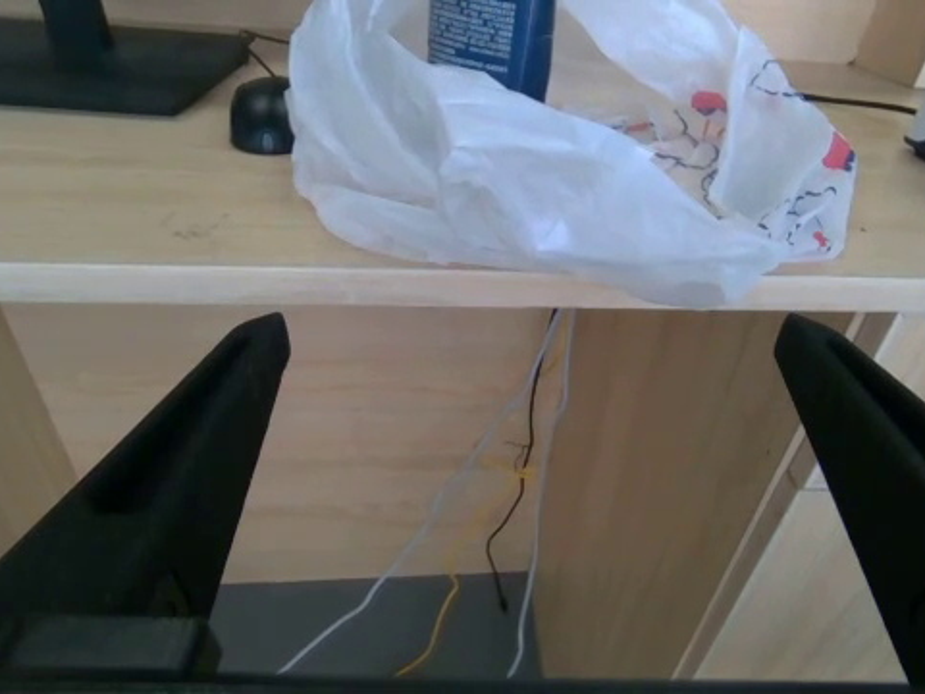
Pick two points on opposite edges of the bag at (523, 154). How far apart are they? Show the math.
Physical size ≈ 30.6 cm
Endpoints: (293, 154), (854, 154)
Apparent size = 854 - 293 = 561 px
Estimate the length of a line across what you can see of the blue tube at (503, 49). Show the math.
Physical size ≈ 5.8 cm
Endpoints: (430, 46), (552, 51)
Apparent size = √((552 - 430)² + (51 - 46)²) = 122 px
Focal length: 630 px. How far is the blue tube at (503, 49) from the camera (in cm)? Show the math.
Depth = focal length × physical size / apparent size = 630 × 5.8 / 122 = 30.0 cm
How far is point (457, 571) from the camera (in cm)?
117.8
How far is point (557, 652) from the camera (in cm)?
97.5
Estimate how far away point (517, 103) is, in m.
0.185
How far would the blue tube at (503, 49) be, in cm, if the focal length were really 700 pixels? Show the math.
Depth = focal length × physical size / apparent size = 700 × 5.8 / 122 = 33.3 cm
